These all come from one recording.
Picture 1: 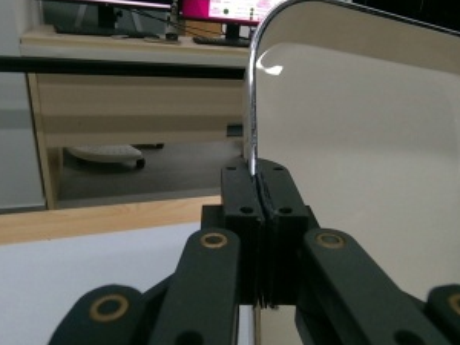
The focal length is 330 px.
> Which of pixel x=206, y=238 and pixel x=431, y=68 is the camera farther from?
pixel x=431, y=68
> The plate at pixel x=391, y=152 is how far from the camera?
186 mm
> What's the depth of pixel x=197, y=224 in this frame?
423 mm
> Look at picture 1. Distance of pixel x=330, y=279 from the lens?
61 mm
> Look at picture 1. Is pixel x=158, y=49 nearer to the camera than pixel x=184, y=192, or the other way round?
pixel x=158, y=49
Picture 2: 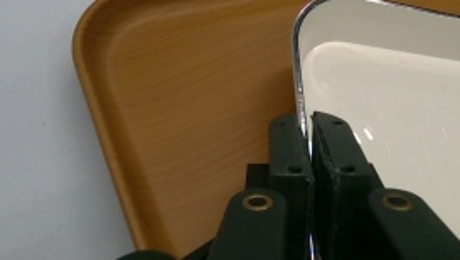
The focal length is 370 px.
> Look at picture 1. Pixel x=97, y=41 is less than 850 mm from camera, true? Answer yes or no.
no
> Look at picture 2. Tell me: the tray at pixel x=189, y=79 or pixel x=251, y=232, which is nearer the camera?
pixel x=251, y=232
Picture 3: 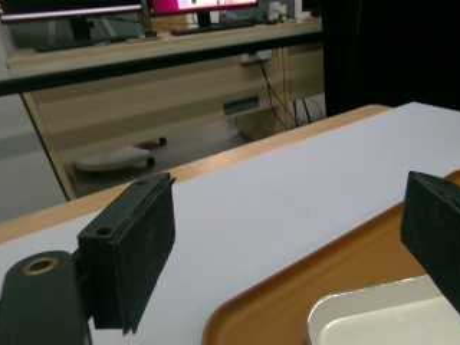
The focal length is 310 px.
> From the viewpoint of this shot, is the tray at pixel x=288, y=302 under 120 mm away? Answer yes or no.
no
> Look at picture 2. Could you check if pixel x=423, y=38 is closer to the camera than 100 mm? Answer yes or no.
no
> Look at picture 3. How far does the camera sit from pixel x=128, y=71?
1039 mm
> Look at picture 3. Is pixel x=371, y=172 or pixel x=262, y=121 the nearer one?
pixel x=371, y=172
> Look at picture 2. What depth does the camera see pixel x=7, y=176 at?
116 mm
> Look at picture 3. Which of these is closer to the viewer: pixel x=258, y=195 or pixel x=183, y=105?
pixel x=258, y=195
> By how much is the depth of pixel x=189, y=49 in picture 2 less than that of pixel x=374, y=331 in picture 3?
63 mm
